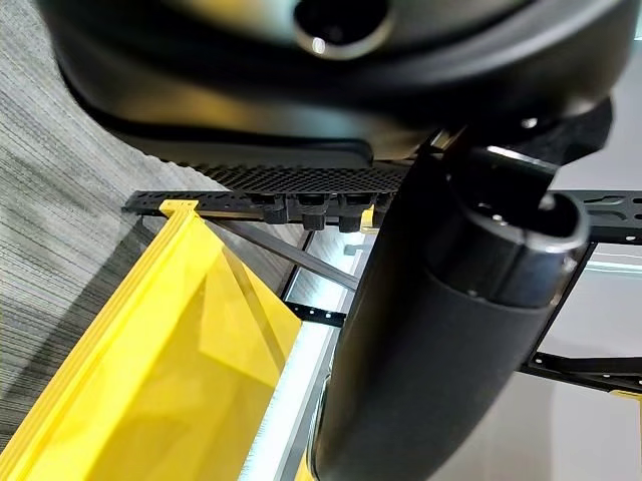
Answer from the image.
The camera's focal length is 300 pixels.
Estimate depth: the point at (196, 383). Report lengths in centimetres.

Depth: 52.3 cm.

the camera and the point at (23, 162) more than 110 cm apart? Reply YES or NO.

NO

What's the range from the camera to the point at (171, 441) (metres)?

Close to 0.487 m.

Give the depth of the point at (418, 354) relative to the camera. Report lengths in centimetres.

That's 6.8 cm.

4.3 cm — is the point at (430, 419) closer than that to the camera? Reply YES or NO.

NO

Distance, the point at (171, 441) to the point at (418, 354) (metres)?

My estimate is 0.578 m.

